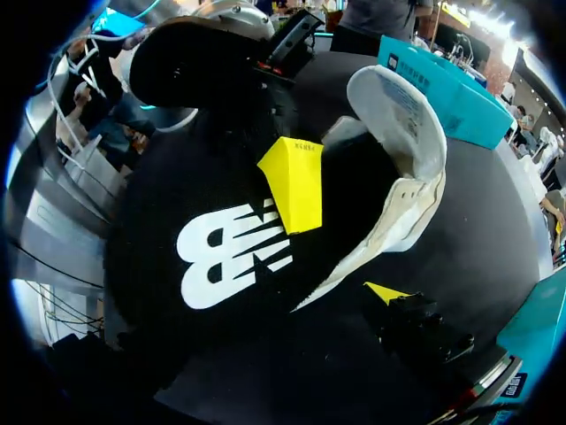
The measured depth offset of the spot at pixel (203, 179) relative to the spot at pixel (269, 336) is 8.8 cm.
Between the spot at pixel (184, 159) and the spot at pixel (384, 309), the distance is 33.6 cm.
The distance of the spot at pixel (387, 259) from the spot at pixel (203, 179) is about 26.6 cm.
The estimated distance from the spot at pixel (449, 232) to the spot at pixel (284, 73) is 27.0 cm.
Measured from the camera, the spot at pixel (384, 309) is 7.4 cm away.
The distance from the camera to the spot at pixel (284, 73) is 8.9 cm.
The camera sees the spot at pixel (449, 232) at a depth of 19.5 cm.
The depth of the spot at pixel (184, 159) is 26.8 cm.
